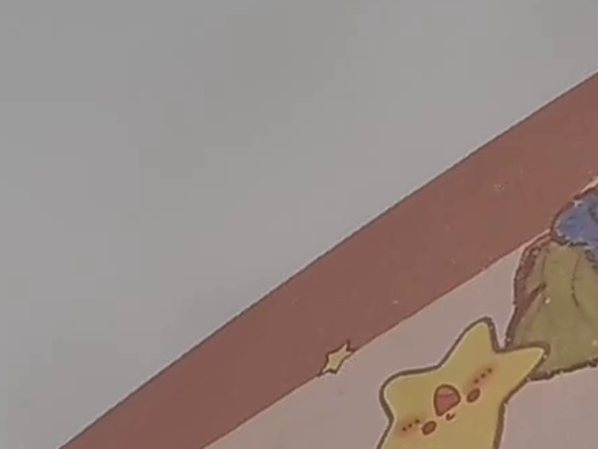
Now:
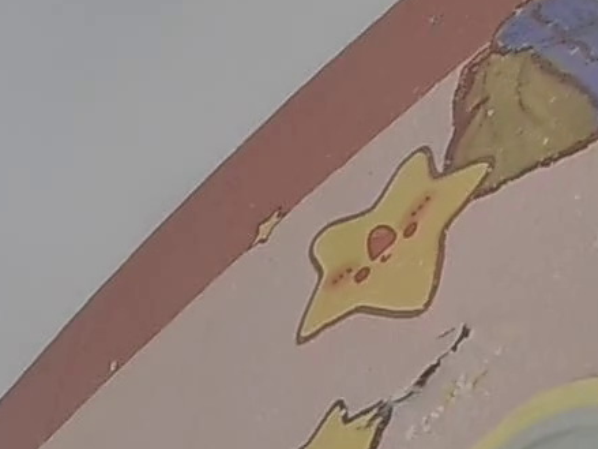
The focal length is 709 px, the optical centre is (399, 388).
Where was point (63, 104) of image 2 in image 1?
[151, 209]
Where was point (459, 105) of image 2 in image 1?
[520, 285]
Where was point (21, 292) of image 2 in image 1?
[83, 367]
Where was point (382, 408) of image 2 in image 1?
out of view
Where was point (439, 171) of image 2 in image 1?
[500, 345]
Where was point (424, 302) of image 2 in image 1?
out of view
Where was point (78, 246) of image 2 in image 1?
[144, 333]
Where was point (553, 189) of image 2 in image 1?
out of view
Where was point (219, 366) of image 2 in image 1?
out of view
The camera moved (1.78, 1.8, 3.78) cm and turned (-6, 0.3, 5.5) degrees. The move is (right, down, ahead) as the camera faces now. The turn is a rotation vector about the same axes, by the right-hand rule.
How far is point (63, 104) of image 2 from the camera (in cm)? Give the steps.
In image 1: (151, 209)
Lens distortion: too large to triangulate
Depth: about 30.4 cm
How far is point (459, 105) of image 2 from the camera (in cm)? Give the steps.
In image 1: (520, 285)
Lens distortion: too large to triangulate
Depth: about 19.6 cm
